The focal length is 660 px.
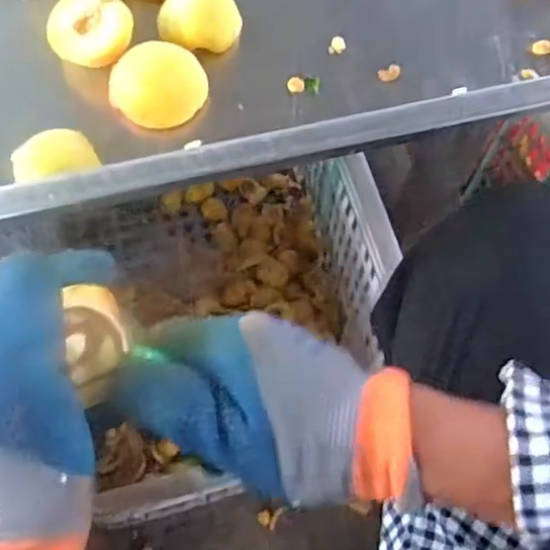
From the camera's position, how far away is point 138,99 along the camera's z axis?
0.45m

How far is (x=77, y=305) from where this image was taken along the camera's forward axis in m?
0.30

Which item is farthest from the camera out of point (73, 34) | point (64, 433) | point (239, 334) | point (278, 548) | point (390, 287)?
point (278, 548)

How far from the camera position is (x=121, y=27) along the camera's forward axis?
451 mm

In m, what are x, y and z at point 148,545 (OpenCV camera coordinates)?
(-0.135, 0.288, 0.738)

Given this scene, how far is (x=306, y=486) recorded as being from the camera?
28.0 centimetres

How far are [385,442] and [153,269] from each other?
0.61m

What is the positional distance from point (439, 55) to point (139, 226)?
0.50 m

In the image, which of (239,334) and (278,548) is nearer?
(239,334)

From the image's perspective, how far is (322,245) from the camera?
2.777ft

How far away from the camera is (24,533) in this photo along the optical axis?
0.857 ft

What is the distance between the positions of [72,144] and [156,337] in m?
0.19

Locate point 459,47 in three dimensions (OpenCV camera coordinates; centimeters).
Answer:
(14.2, -17.6, 49.1)

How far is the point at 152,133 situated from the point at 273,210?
1.379ft

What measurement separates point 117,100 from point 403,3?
239 mm

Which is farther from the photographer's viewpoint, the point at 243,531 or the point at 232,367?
the point at 243,531

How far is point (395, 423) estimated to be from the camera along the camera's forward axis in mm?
281

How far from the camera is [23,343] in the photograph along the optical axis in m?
0.26

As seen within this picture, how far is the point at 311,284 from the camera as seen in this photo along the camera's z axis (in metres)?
0.83

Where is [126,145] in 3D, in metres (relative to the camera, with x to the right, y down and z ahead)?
(-0.104, -0.092, 0.460)

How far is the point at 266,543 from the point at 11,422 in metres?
0.56

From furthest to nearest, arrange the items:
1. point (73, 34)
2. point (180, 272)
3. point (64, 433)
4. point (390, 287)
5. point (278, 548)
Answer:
point (180, 272), point (278, 548), point (390, 287), point (73, 34), point (64, 433)

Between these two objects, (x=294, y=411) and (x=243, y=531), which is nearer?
(x=294, y=411)
